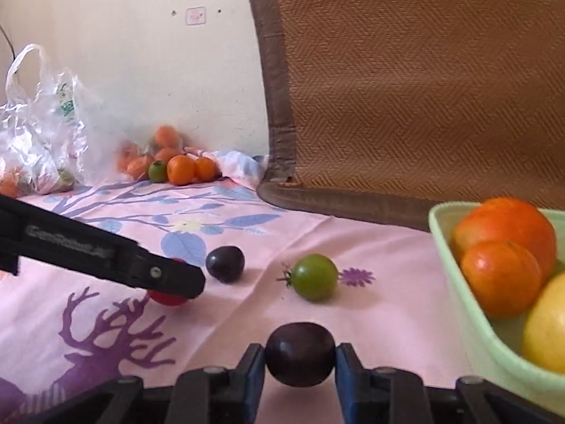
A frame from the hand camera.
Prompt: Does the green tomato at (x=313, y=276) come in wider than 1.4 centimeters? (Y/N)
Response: Y

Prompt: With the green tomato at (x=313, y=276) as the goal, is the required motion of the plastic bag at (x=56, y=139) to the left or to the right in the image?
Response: right

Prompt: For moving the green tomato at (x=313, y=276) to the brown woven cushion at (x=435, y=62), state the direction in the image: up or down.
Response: up

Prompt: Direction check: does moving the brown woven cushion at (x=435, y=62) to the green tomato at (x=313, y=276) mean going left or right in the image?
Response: left

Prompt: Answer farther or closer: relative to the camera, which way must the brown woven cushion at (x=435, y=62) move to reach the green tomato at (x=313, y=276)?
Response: closer

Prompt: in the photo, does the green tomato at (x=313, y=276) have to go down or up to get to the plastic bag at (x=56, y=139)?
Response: up

